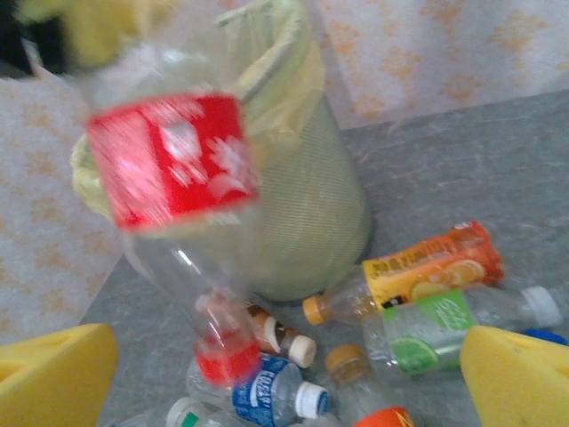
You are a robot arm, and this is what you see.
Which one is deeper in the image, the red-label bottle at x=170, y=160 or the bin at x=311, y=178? the bin
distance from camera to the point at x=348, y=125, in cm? approximately 63.0 centimeters
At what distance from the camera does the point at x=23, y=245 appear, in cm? approximately 66.9 centimeters
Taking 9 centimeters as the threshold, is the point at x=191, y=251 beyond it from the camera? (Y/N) Y
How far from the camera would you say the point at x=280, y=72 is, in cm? approximately 24.5 centimeters
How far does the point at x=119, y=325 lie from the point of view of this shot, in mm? approximately 603 millimeters
